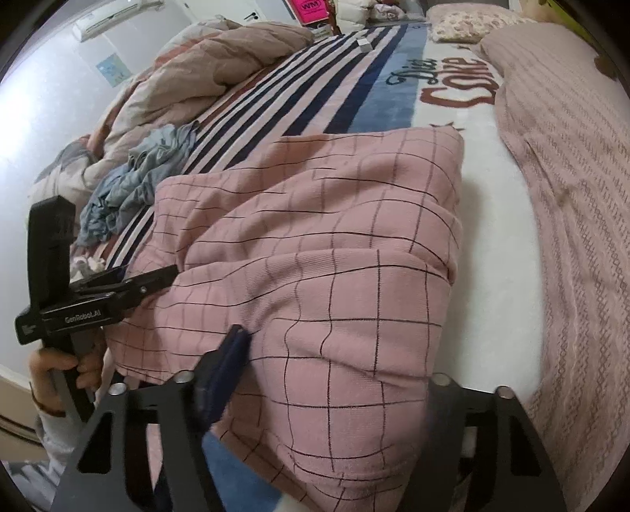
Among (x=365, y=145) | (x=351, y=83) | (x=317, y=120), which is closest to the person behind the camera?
(x=365, y=145)

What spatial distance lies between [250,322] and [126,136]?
75.6 cm

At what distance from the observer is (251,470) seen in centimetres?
10.2

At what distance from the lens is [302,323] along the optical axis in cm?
9.1

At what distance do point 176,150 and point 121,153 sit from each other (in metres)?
0.287

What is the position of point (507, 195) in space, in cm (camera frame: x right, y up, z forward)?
(13.3, 4.9, 11.7)

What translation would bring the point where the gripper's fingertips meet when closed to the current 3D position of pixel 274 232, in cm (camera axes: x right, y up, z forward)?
(-2.0, 5.6, 0.0)

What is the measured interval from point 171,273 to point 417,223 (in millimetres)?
177

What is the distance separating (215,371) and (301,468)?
5.2cm

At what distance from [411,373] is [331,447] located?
0.038m

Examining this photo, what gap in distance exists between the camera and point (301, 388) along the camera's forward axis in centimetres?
8.1

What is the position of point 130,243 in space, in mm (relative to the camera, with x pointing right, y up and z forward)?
(-297, 42, 322)

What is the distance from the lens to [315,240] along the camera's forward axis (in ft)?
0.359

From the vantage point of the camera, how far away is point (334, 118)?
10.01 inches

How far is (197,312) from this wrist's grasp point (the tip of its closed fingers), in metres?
0.071

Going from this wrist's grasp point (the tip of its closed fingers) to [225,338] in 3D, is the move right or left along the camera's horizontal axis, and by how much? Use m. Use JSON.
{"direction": "left", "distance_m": 0.039}

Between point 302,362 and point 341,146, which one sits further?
point 341,146

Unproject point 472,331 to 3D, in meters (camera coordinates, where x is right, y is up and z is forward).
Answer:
(0.080, -0.031, 0.097)

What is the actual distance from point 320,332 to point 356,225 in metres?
0.047

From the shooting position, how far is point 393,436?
65 mm

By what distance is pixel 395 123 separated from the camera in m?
0.205

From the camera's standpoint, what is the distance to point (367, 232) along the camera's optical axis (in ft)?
0.319

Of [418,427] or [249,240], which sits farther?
[249,240]

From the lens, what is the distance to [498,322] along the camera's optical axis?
3.61 inches

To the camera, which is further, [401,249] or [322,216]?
[322,216]

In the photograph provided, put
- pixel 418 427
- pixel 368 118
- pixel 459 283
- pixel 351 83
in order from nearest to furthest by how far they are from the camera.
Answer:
1. pixel 418 427
2. pixel 459 283
3. pixel 368 118
4. pixel 351 83

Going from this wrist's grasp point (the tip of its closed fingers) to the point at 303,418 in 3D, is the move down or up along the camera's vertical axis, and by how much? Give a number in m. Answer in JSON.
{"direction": "down", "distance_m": 0.018}
